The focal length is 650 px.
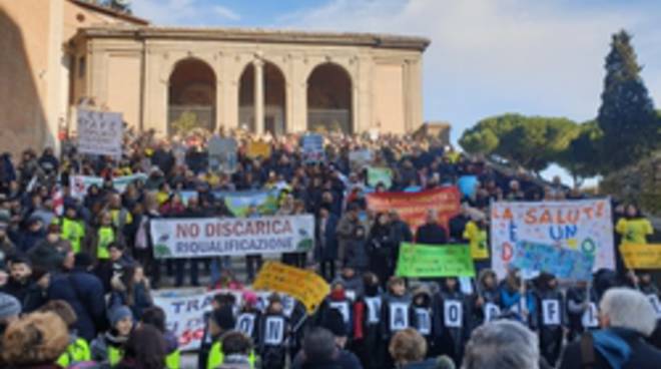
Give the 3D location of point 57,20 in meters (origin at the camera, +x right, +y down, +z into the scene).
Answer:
(-9.85, -5.91, 23.45)

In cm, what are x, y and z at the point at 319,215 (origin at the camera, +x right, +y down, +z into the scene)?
(-22, 63, 1344)

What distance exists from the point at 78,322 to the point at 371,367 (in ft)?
14.3

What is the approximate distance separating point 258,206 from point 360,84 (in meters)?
24.2

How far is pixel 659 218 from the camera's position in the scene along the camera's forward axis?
67.1 feet

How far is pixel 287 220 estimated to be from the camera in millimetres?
12500

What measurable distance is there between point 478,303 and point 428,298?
0.76 meters

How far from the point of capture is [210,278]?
1264 cm

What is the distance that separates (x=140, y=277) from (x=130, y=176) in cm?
895

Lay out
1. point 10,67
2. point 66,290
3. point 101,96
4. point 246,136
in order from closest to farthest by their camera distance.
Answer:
point 66,290
point 10,67
point 246,136
point 101,96

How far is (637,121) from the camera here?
42.5 metres

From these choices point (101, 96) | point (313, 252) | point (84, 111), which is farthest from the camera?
point (101, 96)

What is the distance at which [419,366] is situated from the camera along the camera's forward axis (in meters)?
4.92

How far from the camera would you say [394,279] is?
957 centimetres

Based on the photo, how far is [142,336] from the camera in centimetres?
412

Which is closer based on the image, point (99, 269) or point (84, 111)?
point (99, 269)

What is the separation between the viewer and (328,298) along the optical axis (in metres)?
9.48

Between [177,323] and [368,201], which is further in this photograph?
[368,201]

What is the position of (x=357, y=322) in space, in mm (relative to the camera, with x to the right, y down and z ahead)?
(385, 1996, 9422)

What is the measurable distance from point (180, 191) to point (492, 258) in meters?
8.16

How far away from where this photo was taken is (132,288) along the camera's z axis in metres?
8.23

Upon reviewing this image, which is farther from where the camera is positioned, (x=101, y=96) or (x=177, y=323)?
(x=101, y=96)

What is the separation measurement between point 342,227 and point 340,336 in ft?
15.7
